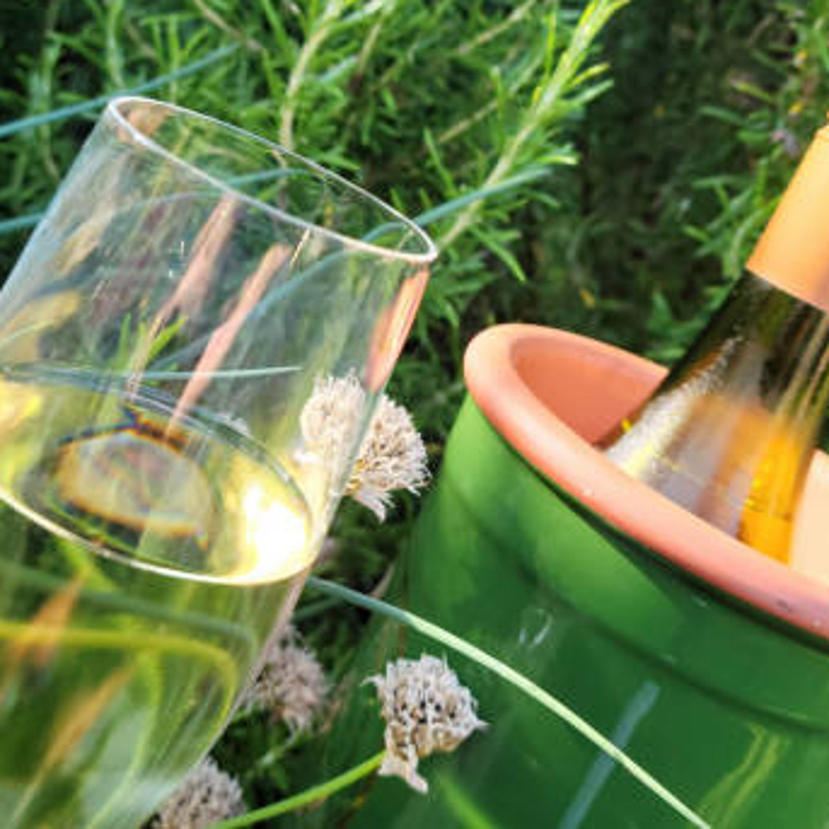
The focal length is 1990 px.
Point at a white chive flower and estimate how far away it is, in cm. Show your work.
Position in the image: (378, 448)
Endpoints: (317, 383), (412, 491)
Apparent span = sqrt((412 - 317)**2 + (491 - 383)**2) = 144 px
Real span ~ 2.7 cm
Distance from the camera = focal length * real span / apparent span = 1990 * 2.7 / 144 = 37.3 cm
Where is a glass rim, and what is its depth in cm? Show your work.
Position in the image: (267, 206)
Endpoints: (107, 102), (438, 254)
Apparent span = sqrt((438 - 107)**2 + (254 - 102)**2) = 364 px
Real span ~ 6.1 cm
Distance from the camera = focal length * real span / apparent span = 1990 * 6.1 / 364 = 33.3 cm
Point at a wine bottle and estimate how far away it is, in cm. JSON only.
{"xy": [803, 298], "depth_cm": 44.1}
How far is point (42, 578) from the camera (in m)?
0.317
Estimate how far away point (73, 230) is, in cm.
33.9
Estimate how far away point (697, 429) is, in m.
0.476
